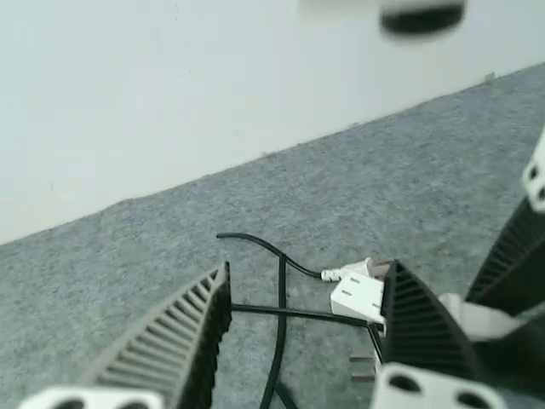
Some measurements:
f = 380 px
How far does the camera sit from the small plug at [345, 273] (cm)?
The depth is 28.5cm.
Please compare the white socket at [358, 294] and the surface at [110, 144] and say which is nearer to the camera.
Closer: the white socket at [358, 294]
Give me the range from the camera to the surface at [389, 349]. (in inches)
3.3in.
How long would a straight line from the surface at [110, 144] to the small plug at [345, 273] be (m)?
Estimated: 0.292m.
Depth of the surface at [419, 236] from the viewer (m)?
I'd estimate 0.307m.
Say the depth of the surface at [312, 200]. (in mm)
Roughly 383mm from the viewpoint.
